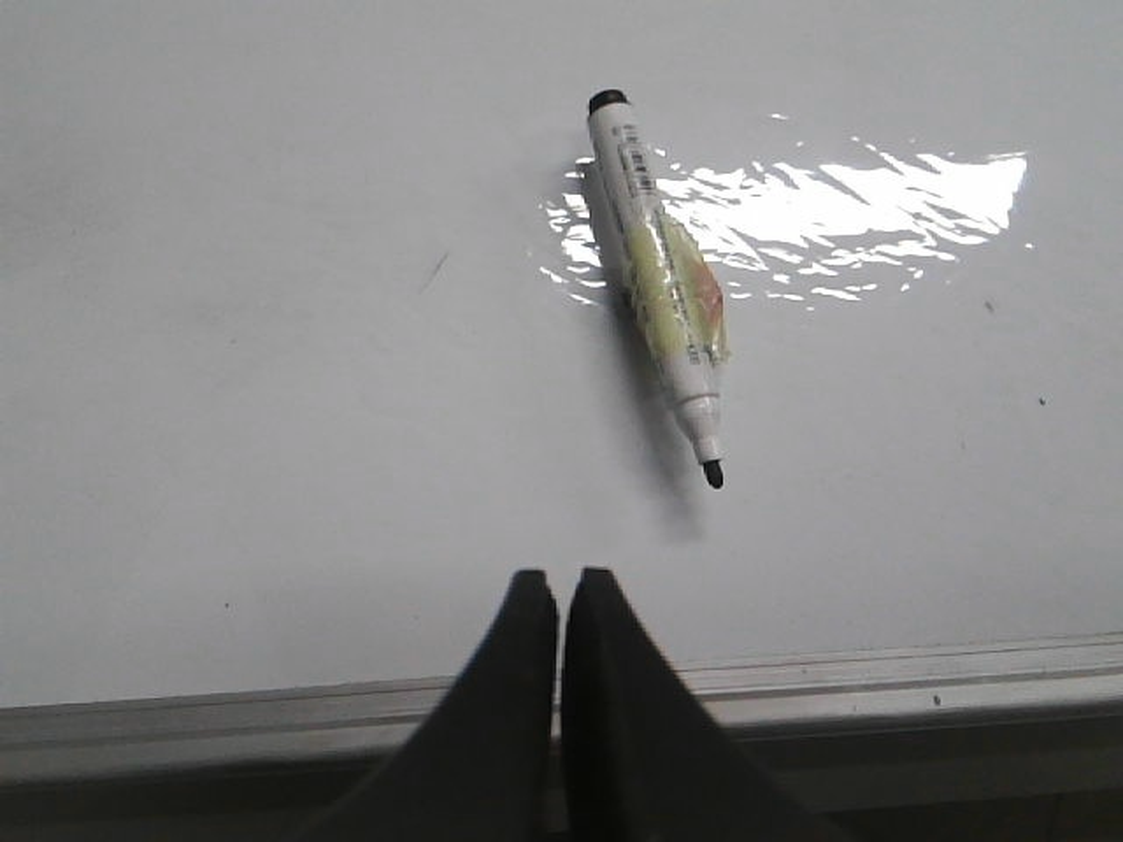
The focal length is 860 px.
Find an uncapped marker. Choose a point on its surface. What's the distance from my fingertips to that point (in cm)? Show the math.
Where the fingertips would meet: pixel (559, 631), depth ~ 11.6 cm
Uncapped marker: pixel (657, 286), depth ~ 25.6 cm
Ahead = object depth - fingertip depth = 25.6 - 11.6 = 14.0 cm
Right of the fingertips ~ 2.8 cm
Down from the fingertips ~ -6.2 cm
Total distance = sqrt(ahead**2 + right**2 + down**2) = sqrt(14.0**2 + 2.8**2 + (-6.2)**2) = 15.6 cm
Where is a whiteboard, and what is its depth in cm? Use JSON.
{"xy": [265, 351], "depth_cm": 27.1}
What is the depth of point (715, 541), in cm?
25.9
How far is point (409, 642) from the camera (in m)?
0.244
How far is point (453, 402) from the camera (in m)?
0.268
